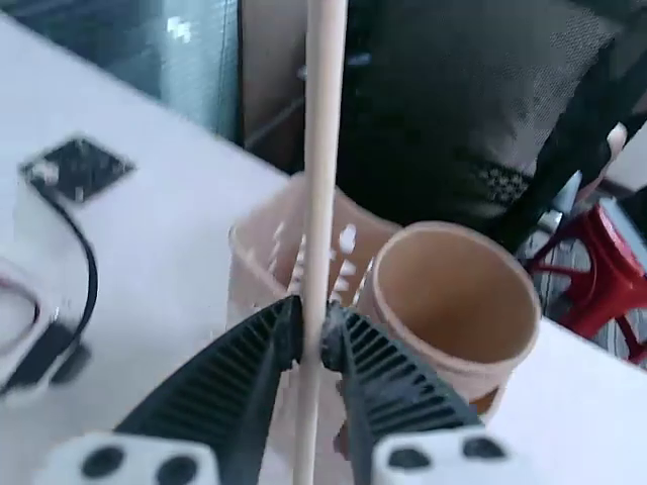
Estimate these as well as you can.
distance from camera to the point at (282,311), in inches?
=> 4.9 inches
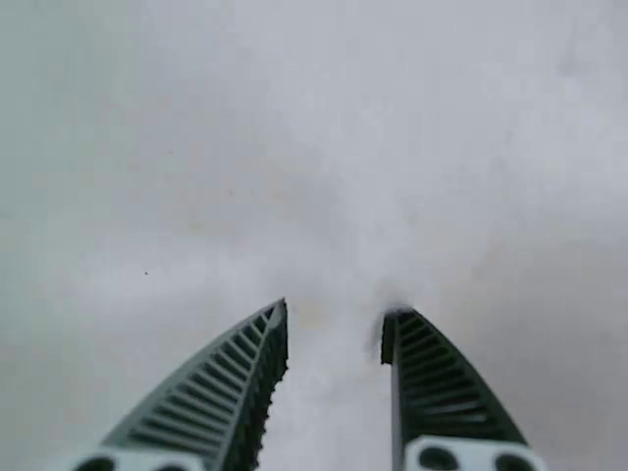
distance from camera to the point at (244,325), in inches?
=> 4.6 inches
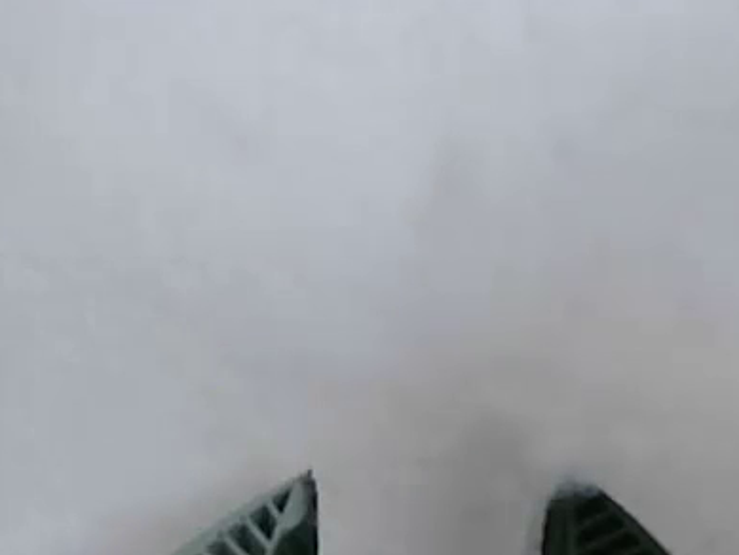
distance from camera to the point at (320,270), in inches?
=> 5.0 inches
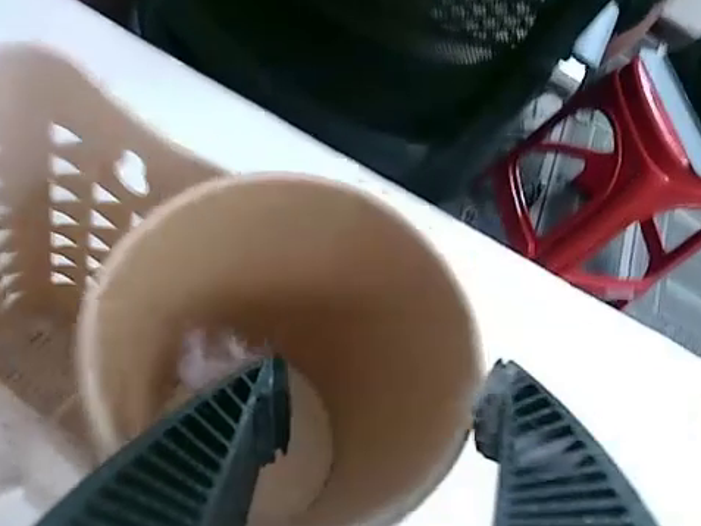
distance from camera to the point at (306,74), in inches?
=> 22.9 inches
